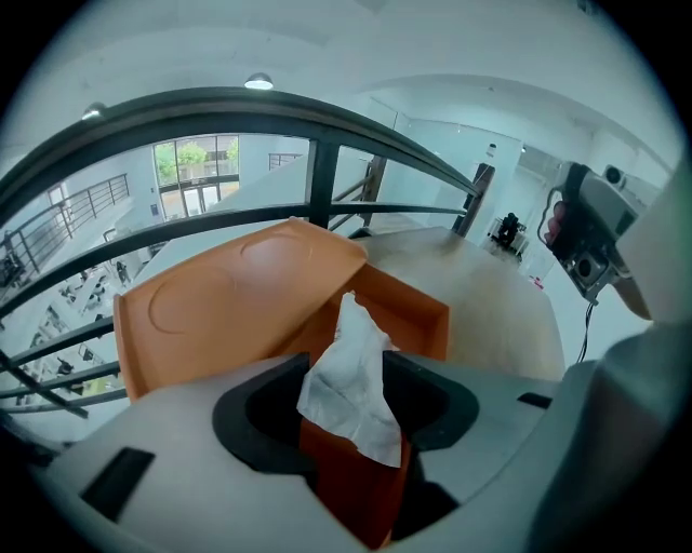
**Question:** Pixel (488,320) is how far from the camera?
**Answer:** 0.288 meters

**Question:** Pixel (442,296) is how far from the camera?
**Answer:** 0.324 meters

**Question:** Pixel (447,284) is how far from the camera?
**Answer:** 0.363 meters

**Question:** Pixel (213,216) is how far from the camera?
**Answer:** 0.245 meters

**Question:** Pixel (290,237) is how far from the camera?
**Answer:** 0.200 meters

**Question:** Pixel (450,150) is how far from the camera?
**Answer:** 3.069 meters

